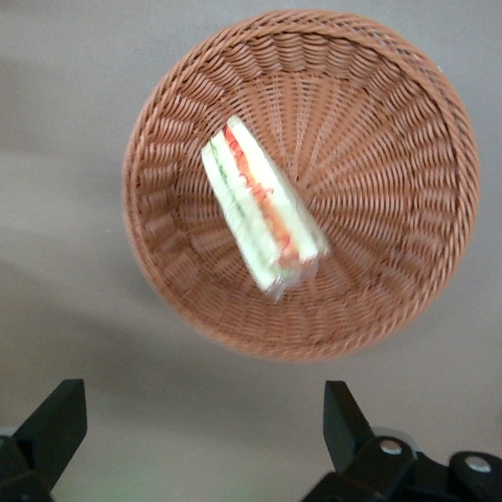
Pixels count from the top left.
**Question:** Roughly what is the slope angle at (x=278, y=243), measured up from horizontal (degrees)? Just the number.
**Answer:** 38

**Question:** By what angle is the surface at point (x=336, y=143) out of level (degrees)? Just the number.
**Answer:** 7

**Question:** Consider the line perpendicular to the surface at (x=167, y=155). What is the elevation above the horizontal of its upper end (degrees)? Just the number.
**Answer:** 28

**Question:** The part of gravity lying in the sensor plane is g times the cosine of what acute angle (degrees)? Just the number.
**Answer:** 72

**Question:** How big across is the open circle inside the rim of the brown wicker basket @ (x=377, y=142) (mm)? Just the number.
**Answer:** 272

